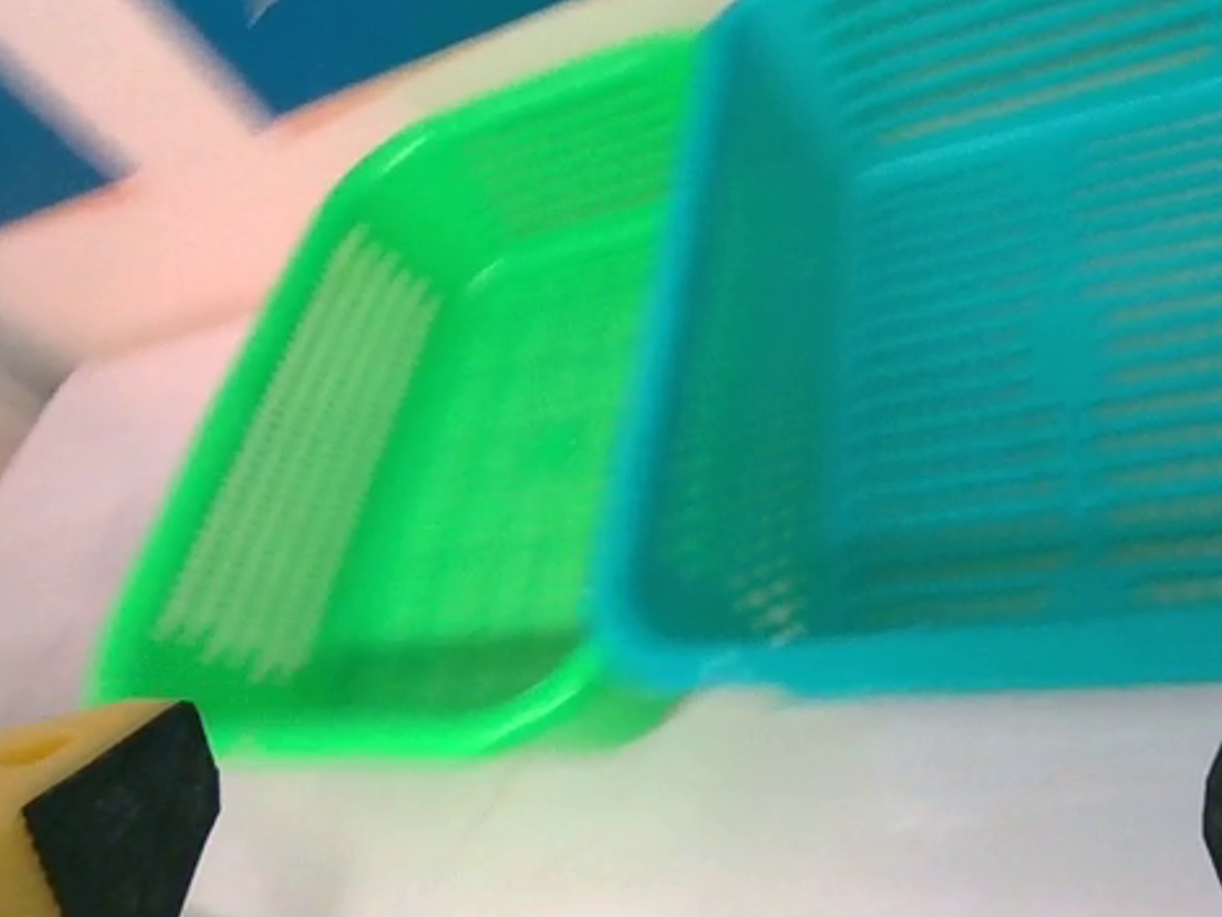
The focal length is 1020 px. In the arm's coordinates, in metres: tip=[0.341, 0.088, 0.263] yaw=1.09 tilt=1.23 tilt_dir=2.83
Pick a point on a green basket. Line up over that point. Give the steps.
Green basket: pixel (357, 585)
Going straight down, the gripper lands: below the picture
Error right in the picture: about -0.304 m
Error up in the picture: about 0.225 m
Picture right, in the arm's axes = (cos(yaw), sin(yaw)) = (cos(1.09), sin(1.09)) = (0.462, 0.887)
Picture up, in the arm's axes = (-sin(yaw), cos(yaw)) = (-0.887, 0.462)
Move = error right * picture right + error up * picture up = -0.304 * (0.462, 0.887) + 0.225 * (-0.887, 0.462) = (-0.340, -0.166) m
New position = tip + move = (0.341, 0.088) + (-0.340, -0.166) = (0.001, -0.078) m
Distance to move = sqrt((-0.340)^2 + (-0.166)^2) = 0.378 m
Lined up already (within 0.02 m)? 0.378 >= 0.02, so no
